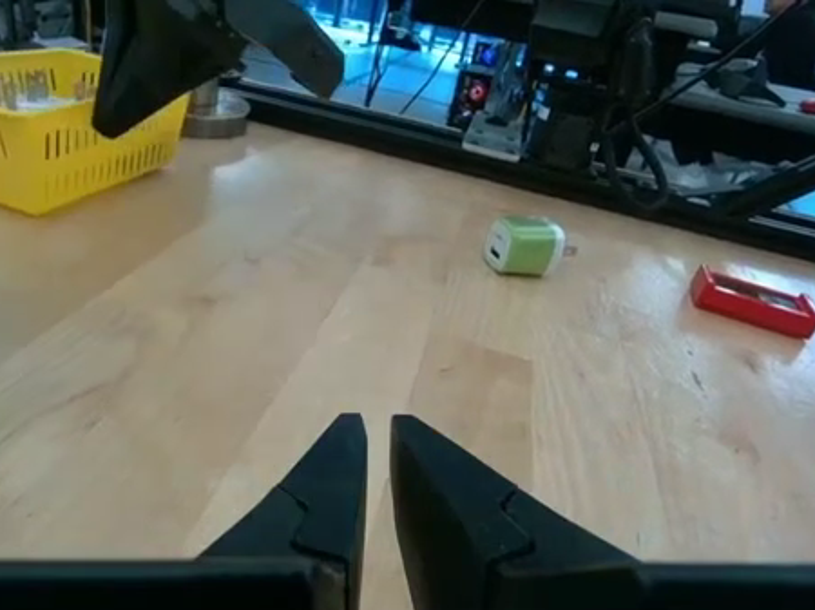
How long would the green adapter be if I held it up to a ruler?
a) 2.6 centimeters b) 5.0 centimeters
b) 5.0 centimeters

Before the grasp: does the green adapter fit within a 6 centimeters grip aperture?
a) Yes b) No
a) Yes

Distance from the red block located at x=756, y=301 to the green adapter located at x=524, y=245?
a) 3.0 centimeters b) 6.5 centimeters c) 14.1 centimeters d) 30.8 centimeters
c) 14.1 centimeters

